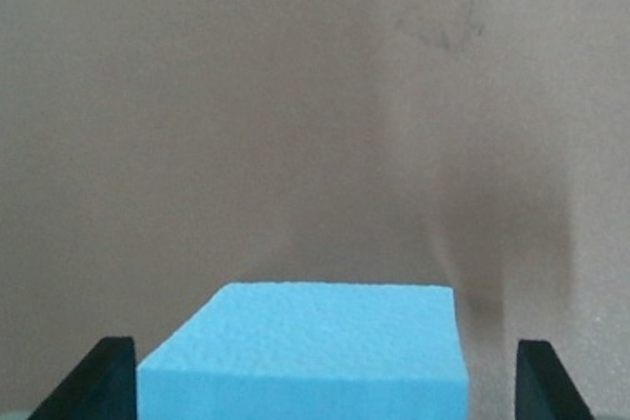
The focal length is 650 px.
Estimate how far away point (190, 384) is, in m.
0.110
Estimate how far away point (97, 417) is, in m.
0.129
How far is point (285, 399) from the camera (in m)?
0.109
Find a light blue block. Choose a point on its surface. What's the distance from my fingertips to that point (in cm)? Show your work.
Where the fingertips would meet: pixel (326, 376), depth ~ 16.4 cm
Light blue block: pixel (304, 404), depth ~ 10.9 cm
Ahead = object depth - fingertip depth = 10.9 - 16.4 = -5.5 cm
Right of the fingertips ~ 0.0 cm
Down from the fingertips ~ -1.6 cm
Total distance = sqrt(ahead**2 + right**2 + down**2) = sqrt((-5.5)**2 + 0.0**2 + (-1.6)**2) = 5.7 cm
